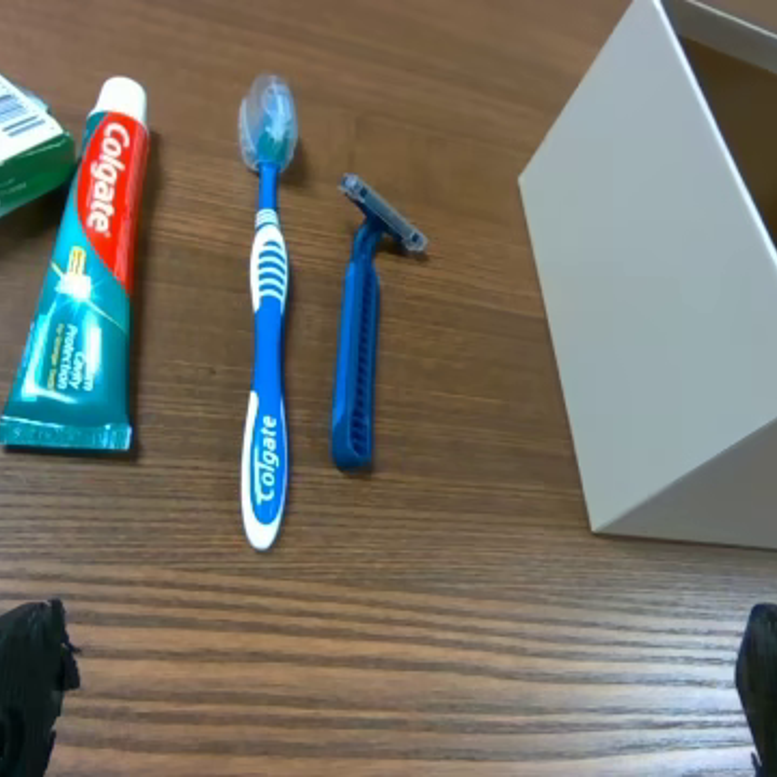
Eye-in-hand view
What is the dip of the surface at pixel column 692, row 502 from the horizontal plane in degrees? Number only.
90
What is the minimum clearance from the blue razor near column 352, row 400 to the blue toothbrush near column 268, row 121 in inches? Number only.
0.5
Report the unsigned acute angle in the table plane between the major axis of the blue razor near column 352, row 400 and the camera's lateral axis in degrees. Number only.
89
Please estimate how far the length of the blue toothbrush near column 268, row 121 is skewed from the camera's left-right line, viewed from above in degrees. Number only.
82
